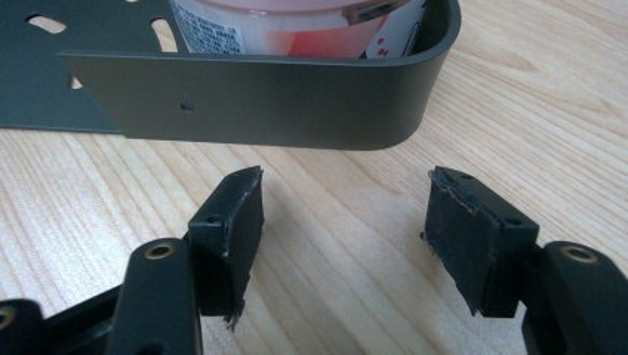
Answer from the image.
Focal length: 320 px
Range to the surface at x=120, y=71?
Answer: 9.7 centimetres
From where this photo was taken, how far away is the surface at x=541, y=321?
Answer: 5.8 centimetres
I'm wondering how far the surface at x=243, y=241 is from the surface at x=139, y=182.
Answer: 6.6 centimetres
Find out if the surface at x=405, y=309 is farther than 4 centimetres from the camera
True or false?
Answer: true
